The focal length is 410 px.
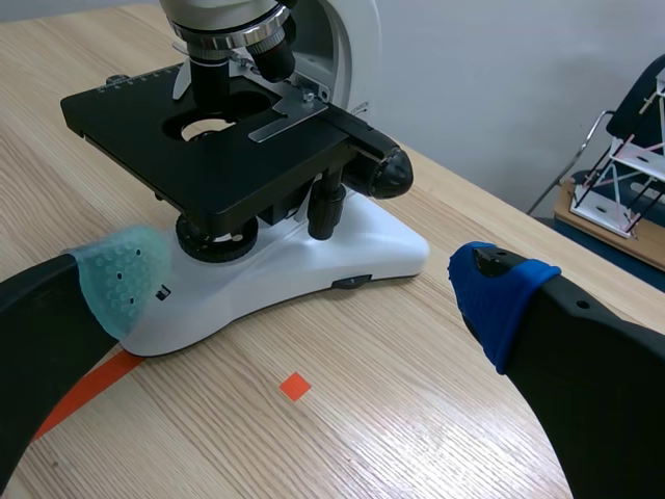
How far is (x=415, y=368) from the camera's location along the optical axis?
14.91 inches

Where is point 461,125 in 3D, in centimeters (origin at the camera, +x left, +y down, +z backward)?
(-41.7, -41.6, -138.0)

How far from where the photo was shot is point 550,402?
0.279 ft

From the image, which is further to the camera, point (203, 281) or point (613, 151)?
point (613, 151)

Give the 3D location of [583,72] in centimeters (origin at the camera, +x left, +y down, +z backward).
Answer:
(-71.5, -51.3, -117.4)

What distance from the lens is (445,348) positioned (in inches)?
15.74

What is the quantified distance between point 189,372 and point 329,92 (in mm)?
253

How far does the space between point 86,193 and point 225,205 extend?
1.089 feet

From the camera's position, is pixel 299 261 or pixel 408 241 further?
pixel 408 241

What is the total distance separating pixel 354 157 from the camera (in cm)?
30.3

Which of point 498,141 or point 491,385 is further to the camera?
point 498,141

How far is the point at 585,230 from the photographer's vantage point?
1.099 metres

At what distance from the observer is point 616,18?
107.2 centimetres

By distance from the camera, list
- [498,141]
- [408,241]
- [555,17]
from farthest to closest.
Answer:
[498,141] → [555,17] → [408,241]

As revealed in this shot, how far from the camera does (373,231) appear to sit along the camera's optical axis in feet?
1.350

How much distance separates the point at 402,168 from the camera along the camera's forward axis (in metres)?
0.340

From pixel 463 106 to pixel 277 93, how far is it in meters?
1.195

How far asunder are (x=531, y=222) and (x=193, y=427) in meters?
0.494

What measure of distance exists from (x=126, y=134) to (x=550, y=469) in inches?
15.96

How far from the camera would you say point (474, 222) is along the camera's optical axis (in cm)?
54.5

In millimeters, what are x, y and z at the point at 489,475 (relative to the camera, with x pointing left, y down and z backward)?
(-122, 184, -325)

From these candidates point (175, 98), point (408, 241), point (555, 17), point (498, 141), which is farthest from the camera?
point (498, 141)

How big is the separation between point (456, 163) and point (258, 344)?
1.279 meters
